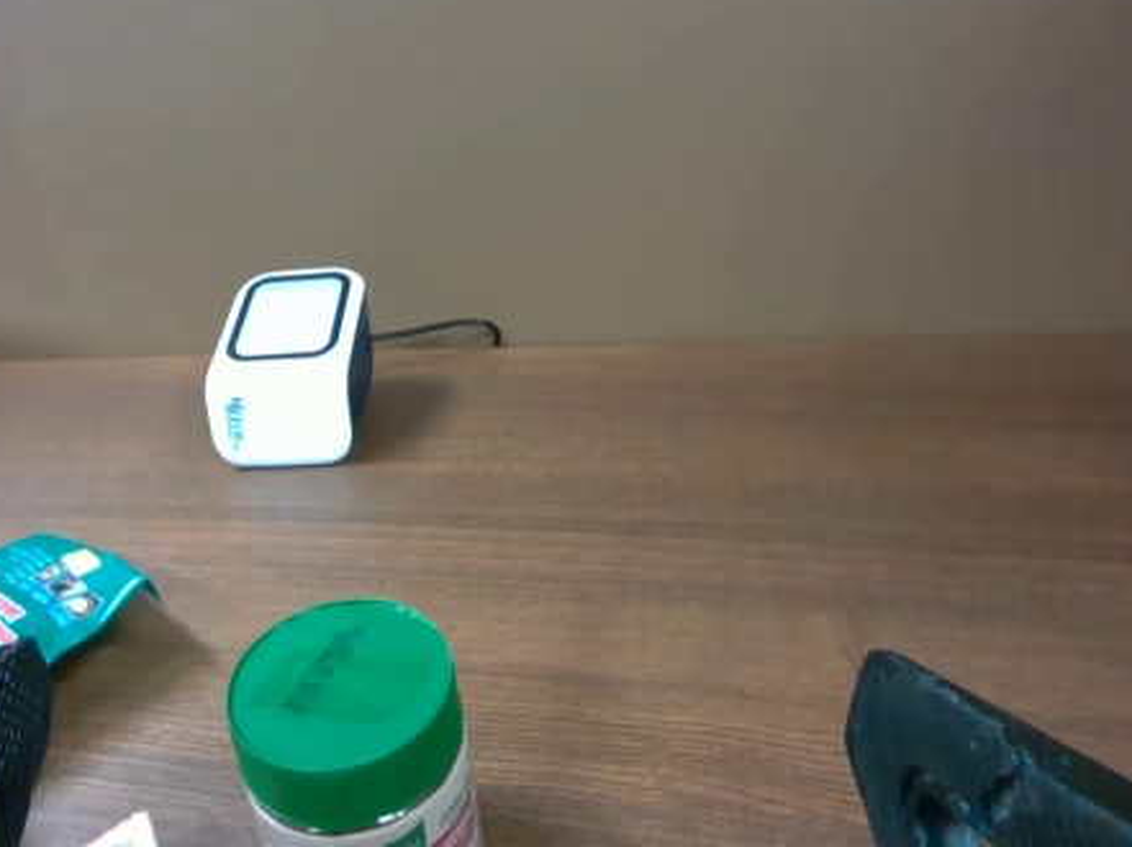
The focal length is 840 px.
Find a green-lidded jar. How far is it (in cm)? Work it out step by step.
Position in the image: (345, 704)
Edge pixels: (234, 746), (463, 716)
Size in pixels = √((463 - 234)² + (746 - 716)²) = 231 px
Physical size ≈ 6.2 cm
Distance = focal length · physical size / size in pixels = 840 · 6.2 / 231 = 22.5 cm
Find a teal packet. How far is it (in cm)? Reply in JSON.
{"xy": [42, 591], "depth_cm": 36.9}
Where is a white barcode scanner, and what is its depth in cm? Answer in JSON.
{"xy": [288, 376], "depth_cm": 49.7}
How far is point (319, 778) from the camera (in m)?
0.207
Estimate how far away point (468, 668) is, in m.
0.347
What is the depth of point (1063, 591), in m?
0.347
